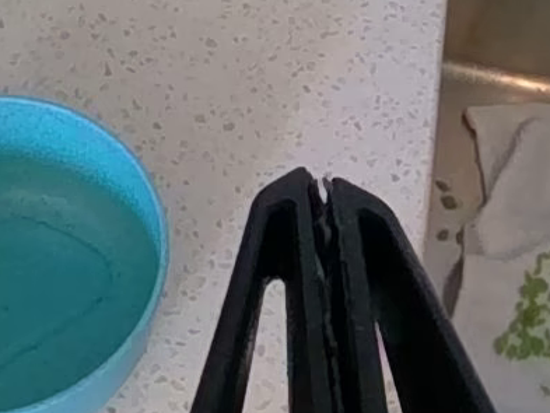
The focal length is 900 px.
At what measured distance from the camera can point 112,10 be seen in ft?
1.279

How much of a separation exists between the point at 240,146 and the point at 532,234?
0.985ft

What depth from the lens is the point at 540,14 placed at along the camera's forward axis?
617mm

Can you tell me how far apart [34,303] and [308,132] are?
12.9cm

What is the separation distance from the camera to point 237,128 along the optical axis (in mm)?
364

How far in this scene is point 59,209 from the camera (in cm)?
31.5

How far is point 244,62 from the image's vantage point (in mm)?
382

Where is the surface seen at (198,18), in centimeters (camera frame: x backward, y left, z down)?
(-39.2, 3.4, -8.0)

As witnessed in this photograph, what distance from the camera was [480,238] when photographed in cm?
59.1

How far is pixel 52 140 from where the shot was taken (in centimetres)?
29.8

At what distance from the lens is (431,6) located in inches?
16.22

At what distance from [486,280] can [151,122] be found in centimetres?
29.3

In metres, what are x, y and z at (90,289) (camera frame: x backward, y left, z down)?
(-0.310, 0.064, 0.029)

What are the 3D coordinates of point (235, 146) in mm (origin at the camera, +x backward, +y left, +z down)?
(-359, 16, -24)

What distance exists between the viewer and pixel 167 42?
0.384m
